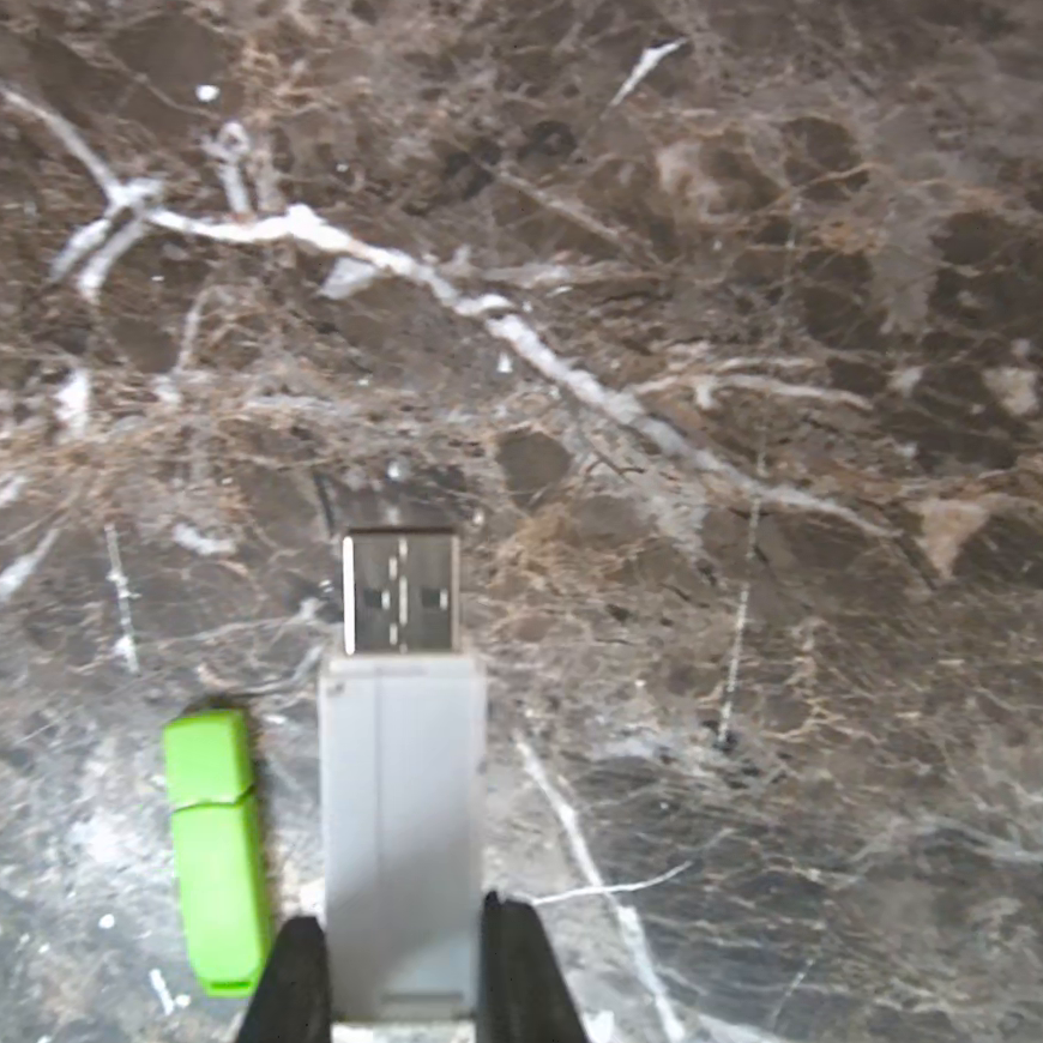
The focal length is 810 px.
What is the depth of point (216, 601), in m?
0.195
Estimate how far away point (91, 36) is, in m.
0.200
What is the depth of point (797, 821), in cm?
17.1
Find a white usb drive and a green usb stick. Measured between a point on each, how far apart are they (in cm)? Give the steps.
White usb drive: pixel (399, 689), depth ≈ 9.0 cm
Green usb stick: pixel (208, 745), depth ≈ 18.7 cm
Offset in the image plane ≈ 5.7 cm
Depth offset = 18.7 - 9.0 = 9.7 cm
Straight-line distance = sqrt(offset in the image plane^2 + depth offset^2) = sqrt(5.7^2 + 9.7^2) = 11.3 cm
